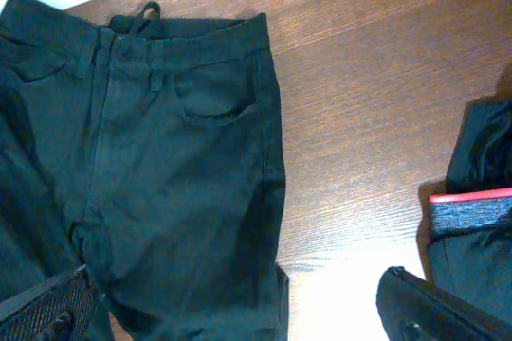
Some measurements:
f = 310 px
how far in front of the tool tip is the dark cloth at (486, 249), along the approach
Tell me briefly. Roughly 201 mm ahead of the tips.
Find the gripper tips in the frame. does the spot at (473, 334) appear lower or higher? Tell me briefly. The spot at (473, 334) is lower in the frame.
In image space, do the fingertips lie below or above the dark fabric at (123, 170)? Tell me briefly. In the picture, the fingertips are below the dark fabric at (123, 170).
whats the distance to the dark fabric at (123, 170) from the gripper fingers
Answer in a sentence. I estimate 318 mm.
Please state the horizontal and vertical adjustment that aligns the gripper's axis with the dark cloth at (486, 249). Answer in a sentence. The sideways and vertical offset from the gripper's axis to the dark cloth at (486, 249) is 276 mm to the right and 150 mm down.
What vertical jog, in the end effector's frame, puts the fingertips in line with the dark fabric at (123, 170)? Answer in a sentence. In gripper coordinates, the vertical correction needed to align with the dark fabric at (123, 170) is 88 mm down.
